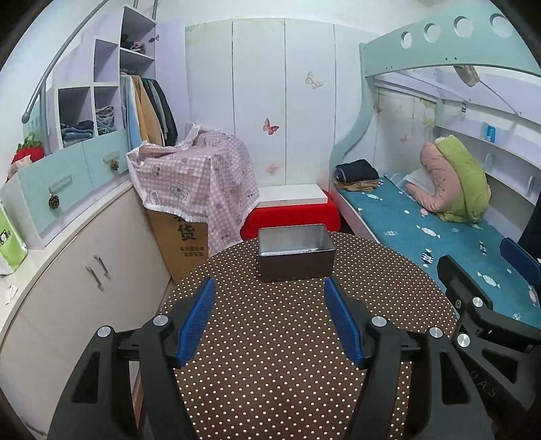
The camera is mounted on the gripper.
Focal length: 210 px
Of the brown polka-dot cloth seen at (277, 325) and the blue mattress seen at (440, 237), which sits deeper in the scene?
The blue mattress.
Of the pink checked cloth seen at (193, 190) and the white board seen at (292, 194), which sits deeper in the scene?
The white board.
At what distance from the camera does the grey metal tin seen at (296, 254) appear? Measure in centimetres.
Approximately 37.2 cm.
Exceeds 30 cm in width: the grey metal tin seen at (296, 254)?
No.
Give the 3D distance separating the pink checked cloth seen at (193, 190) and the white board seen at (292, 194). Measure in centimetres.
Approximately 85.0 cm.
